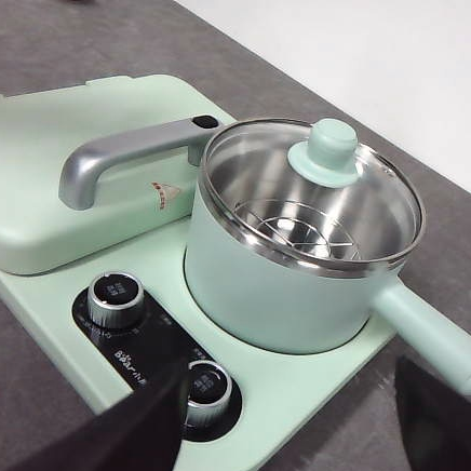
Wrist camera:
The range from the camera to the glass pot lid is 368 mm.
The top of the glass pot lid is 186 mm above the table.
